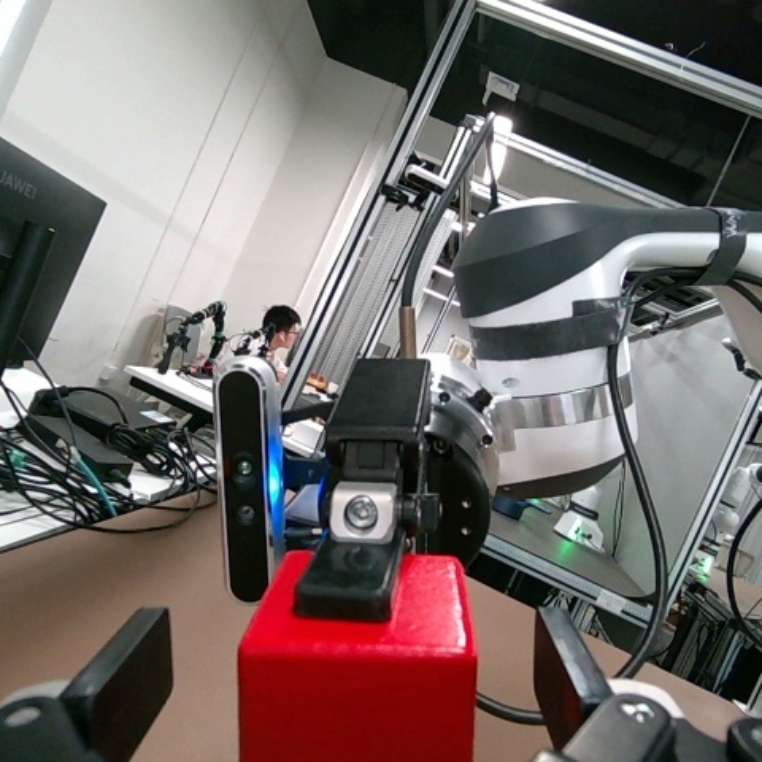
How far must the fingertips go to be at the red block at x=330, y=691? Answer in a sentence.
Right now, the red block at x=330, y=691 is 35 mm from the gripper tips.
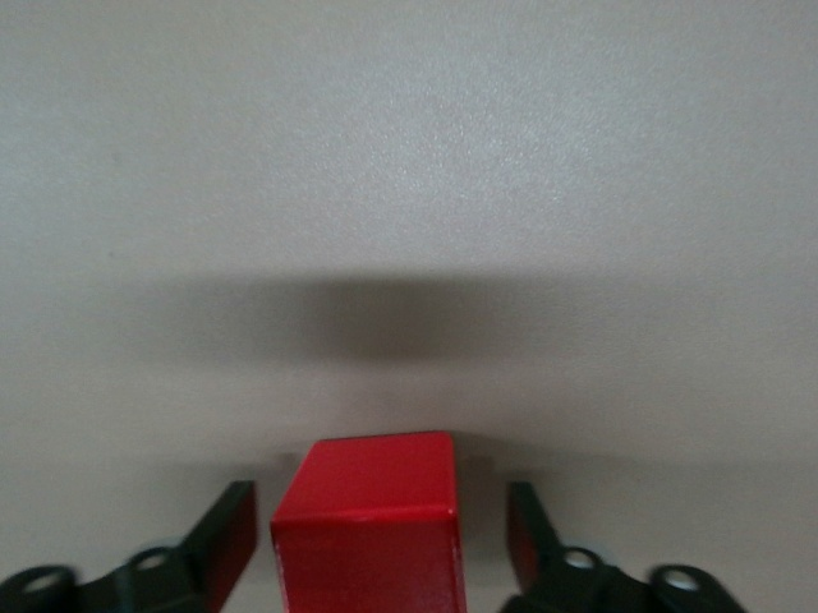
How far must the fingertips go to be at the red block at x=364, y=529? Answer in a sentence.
Right now, the red block at x=364, y=529 is 35 mm from the gripper tips.
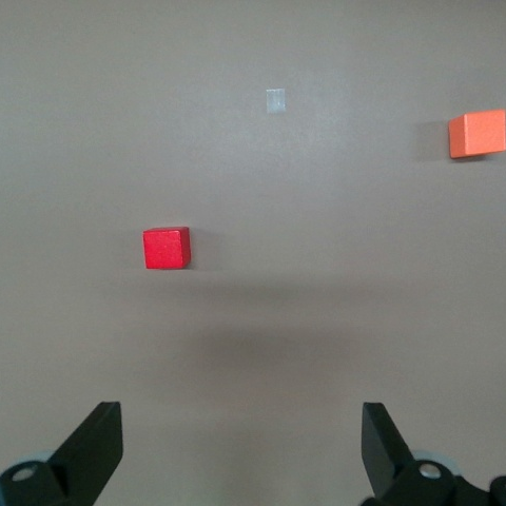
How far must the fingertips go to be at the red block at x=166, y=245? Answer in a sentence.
Right now, the red block at x=166, y=245 is 386 mm from the gripper tips.
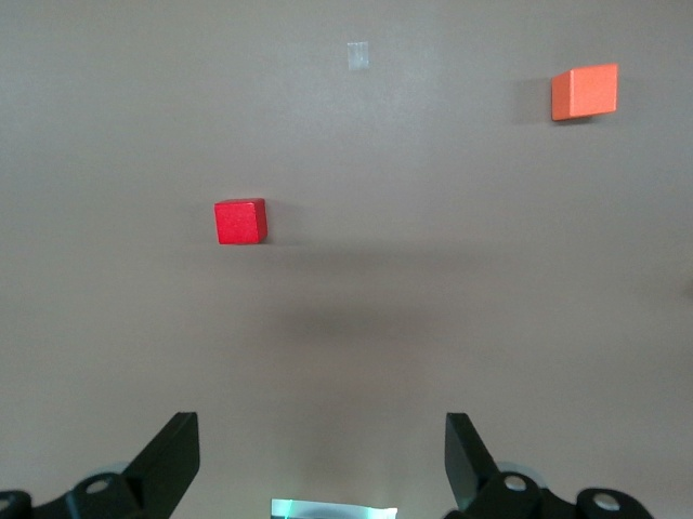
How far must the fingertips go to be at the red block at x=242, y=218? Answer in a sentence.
Right now, the red block at x=242, y=218 is 369 mm from the gripper tips.
